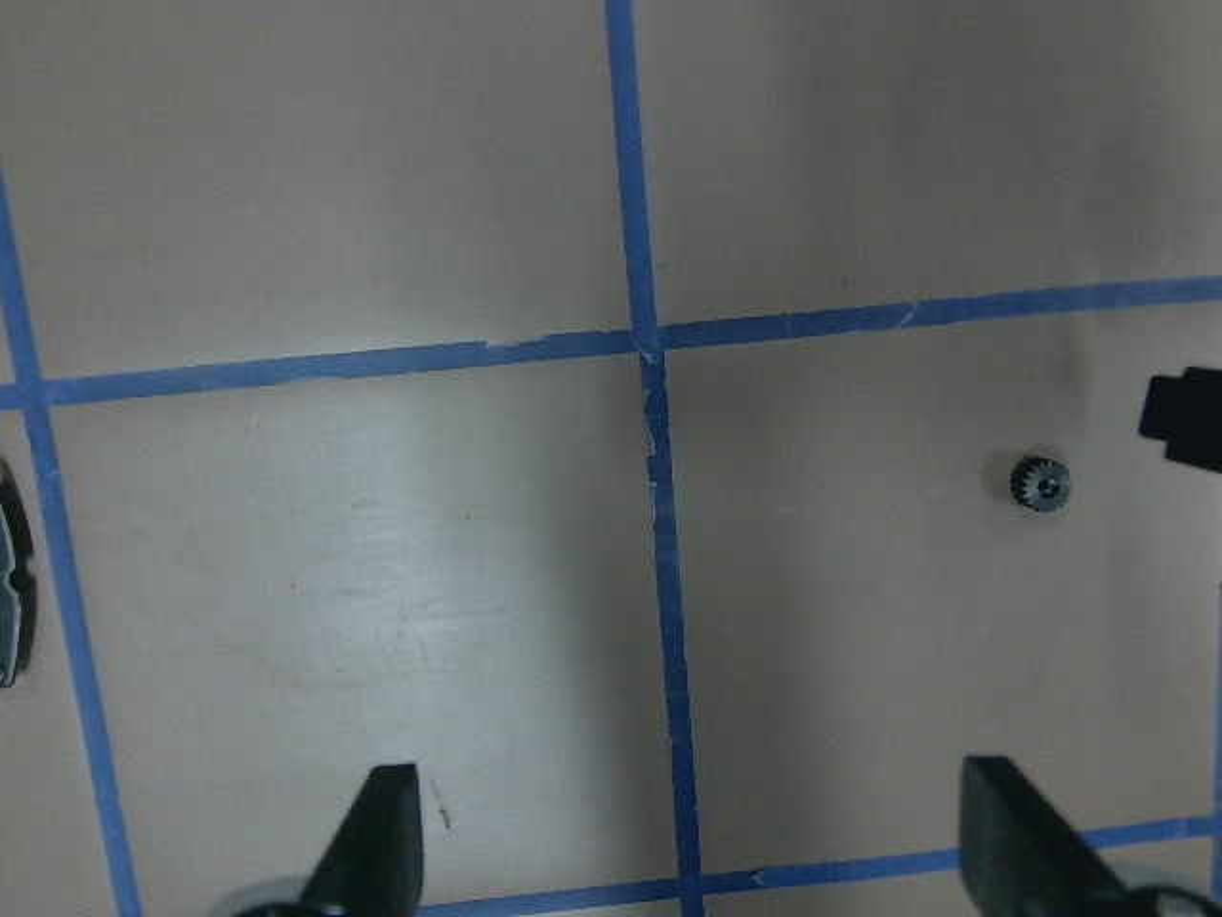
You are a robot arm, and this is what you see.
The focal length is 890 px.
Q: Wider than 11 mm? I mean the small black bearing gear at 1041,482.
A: Yes
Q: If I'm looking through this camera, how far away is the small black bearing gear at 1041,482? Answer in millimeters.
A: 363
